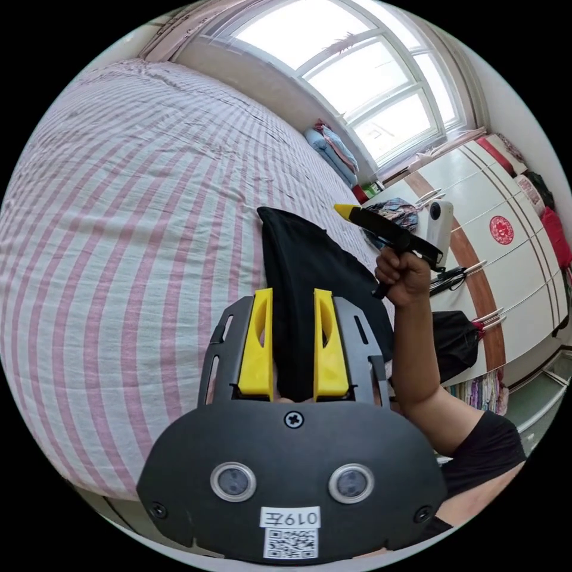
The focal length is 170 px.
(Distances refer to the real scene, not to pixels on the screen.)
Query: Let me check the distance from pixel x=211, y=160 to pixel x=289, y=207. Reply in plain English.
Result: roughly 264 mm
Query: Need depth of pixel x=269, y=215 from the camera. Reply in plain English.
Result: Somewhere near 360 mm.
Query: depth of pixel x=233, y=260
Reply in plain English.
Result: Maybe 279 mm.
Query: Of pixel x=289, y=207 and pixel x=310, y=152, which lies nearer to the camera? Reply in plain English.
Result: Pixel x=289, y=207.
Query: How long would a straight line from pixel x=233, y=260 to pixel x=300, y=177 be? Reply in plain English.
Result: Best guess: 635 mm.
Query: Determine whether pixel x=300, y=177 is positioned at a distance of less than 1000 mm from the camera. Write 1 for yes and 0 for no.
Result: 1
